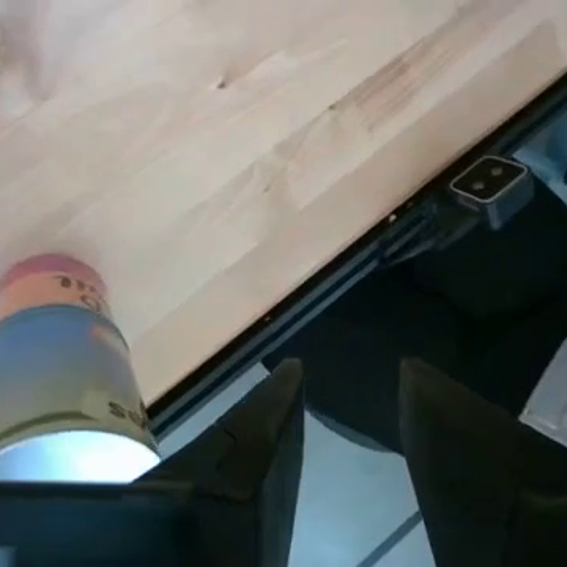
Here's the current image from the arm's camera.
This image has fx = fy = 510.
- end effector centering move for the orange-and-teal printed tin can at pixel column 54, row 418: left by 3 inches / down by 1 inch
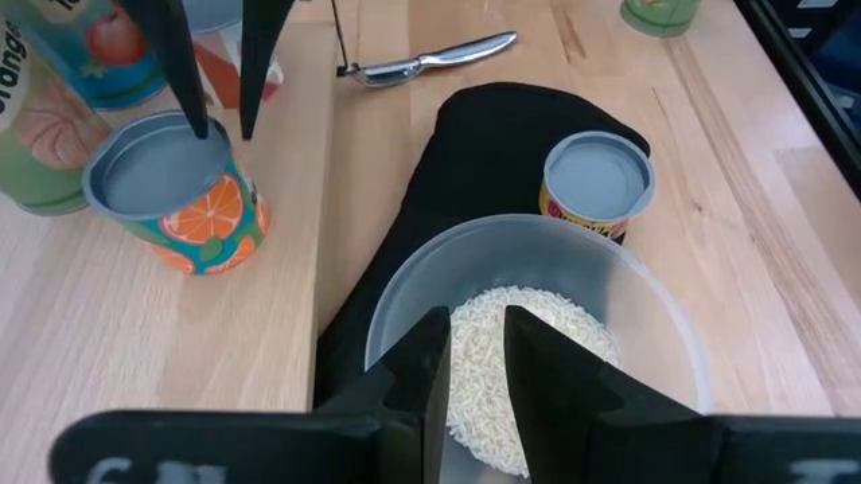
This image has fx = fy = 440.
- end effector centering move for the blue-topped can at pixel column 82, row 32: left by 8 inches / up by 3 inches
